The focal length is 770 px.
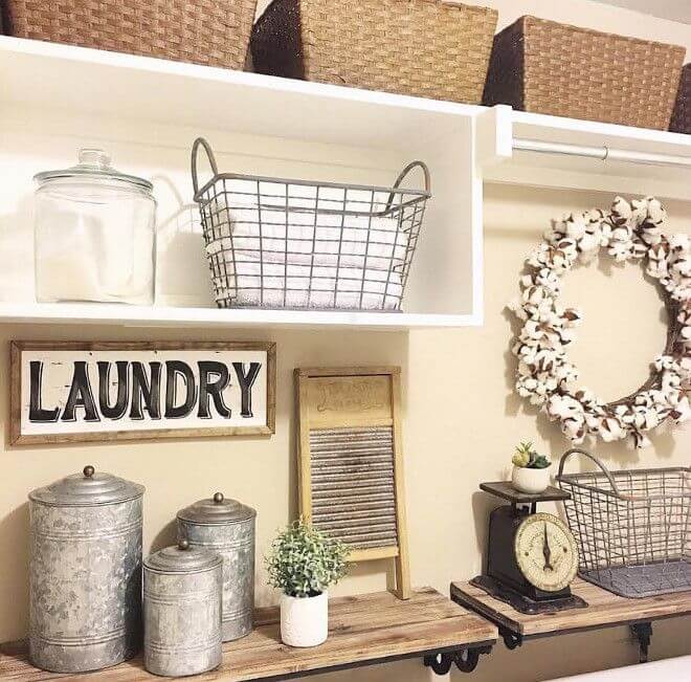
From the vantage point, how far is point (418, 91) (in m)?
1.42

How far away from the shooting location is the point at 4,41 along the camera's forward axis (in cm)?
111

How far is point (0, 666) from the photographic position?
4.22 feet

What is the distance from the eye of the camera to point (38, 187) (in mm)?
1359

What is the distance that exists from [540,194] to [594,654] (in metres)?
1.13

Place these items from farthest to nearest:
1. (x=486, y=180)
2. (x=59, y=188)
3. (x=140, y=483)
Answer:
(x=486, y=180) > (x=140, y=483) > (x=59, y=188)

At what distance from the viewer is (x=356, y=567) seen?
1639 millimetres

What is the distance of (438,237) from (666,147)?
56cm

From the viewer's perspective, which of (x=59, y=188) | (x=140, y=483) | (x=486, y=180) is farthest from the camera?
(x=486, y=180)

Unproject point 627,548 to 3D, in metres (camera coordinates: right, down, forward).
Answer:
(0.64, 0.47, 1.74)

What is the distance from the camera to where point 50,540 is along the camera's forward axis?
126cm

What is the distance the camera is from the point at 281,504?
1.58 m

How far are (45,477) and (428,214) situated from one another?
889 mm

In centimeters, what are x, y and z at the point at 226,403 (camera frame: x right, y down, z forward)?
(-24, 12, 153)

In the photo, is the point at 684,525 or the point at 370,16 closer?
the point at 370,16

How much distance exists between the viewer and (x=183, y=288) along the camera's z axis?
4.88 feet

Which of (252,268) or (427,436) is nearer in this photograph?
(252,268)

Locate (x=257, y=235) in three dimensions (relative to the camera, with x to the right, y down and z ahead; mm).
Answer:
(-147, -175, 1280)

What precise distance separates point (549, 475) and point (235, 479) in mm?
689

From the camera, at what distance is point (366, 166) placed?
5.36 feet

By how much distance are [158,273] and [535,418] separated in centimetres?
93

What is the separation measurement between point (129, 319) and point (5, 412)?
0.39 metres
